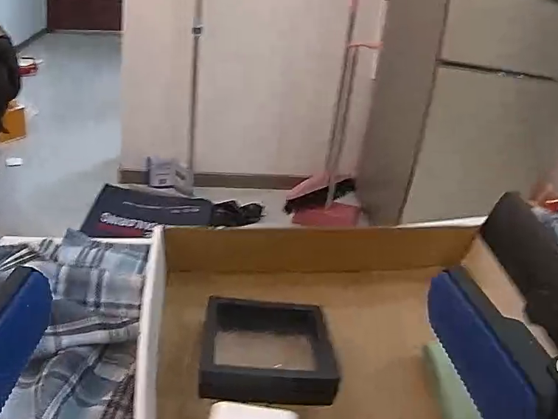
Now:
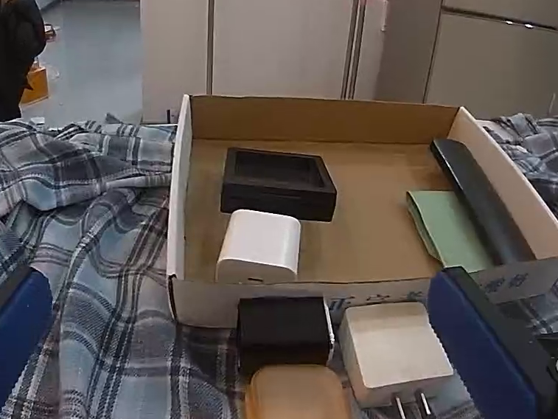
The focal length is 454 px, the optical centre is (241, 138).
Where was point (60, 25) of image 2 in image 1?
[42, 58]
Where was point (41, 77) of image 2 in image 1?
[18, 116]
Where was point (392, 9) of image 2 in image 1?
[384, 58]
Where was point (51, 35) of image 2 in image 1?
[32, 69]
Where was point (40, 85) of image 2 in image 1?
[17, 126]
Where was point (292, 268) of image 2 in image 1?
out of view
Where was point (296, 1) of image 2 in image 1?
[284, 48]
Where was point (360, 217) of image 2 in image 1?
[366, 382]
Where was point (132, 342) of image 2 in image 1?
out of view
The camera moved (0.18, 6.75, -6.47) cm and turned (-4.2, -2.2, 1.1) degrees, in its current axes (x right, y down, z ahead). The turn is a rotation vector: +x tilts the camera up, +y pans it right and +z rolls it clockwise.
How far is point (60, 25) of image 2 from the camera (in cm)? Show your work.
Match in image 1: (42, 58)
Lens distortion: too large to triangulate
Depth ≈ 331.0 cm
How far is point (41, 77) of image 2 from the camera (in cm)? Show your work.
Match in image 1: (18, 116)
Lens distortion: too large to triangulate
Depth ≈ 208.0 cm
